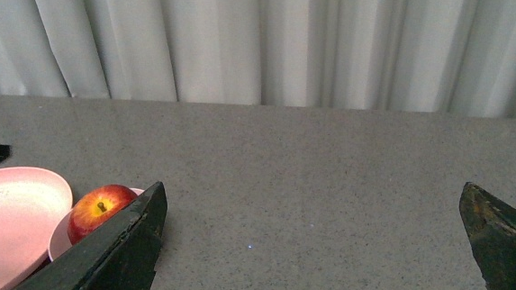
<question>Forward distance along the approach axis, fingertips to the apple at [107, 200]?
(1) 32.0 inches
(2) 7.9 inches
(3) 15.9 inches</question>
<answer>(2) 7.9 inches</answer>
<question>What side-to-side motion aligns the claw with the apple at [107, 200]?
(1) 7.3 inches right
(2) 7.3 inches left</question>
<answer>(2) 7.3 inches left</answer>
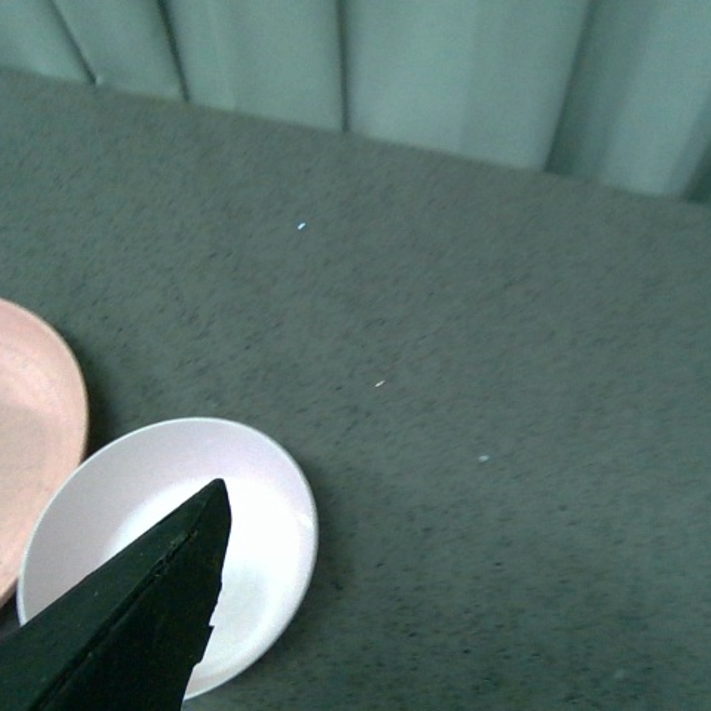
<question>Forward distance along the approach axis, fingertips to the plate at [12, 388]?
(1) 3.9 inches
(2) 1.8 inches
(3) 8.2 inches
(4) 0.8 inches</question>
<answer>(3) 8.2 inches</answer>
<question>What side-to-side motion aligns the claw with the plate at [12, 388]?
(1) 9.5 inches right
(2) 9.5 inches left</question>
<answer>(2) 9.5 inches left</answer>
